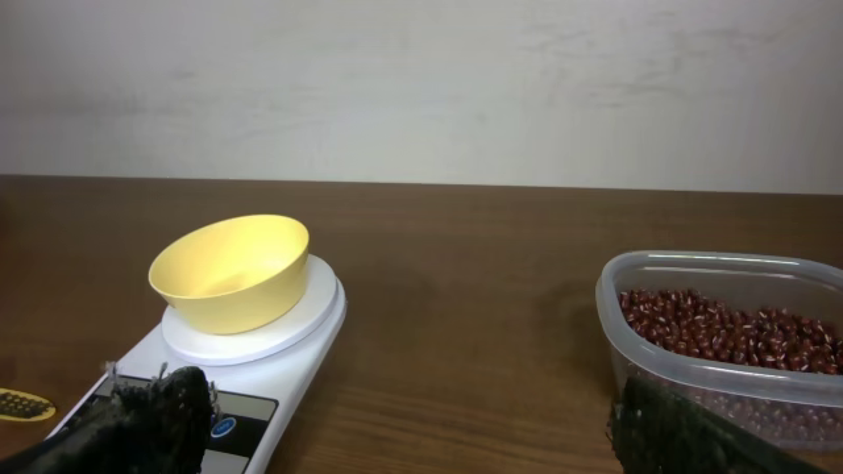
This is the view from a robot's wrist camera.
**Question:** How far forward must the end effector still travel before its fingertips draw level with the pale yellow bowl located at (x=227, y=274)?
(1) 56.7 centimetres
(2) 25.9 centimetres
**Answer:** (2)

**Question:** Is the white scale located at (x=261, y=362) less than 40 centimetres from the gripper's fingertips?
(1) Yes
(2) No
**Answer:** (1)

**Question:** How far left or right should I steer the arm to line up with the pale yellow bowl?
(1) right by 17.2 centimetres
(2) left by 17.2 centimetres
**Answer:** (2)

